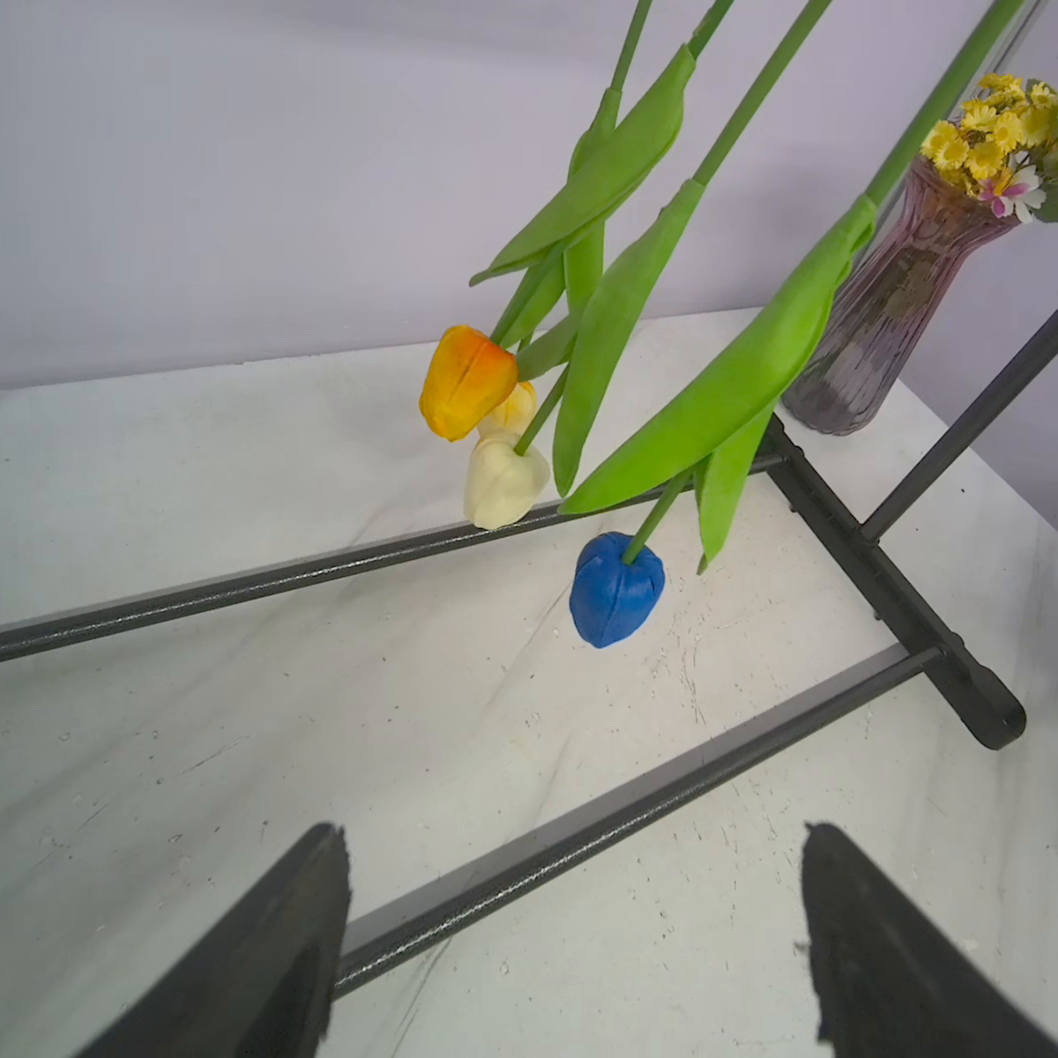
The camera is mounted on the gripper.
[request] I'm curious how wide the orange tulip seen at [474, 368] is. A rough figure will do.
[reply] 29 millimetres
